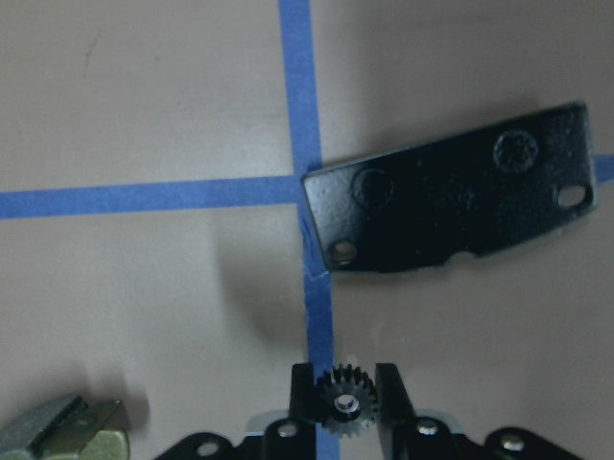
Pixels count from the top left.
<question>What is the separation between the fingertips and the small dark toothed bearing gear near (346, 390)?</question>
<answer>I'd put it at 13 millimetres.</answer>
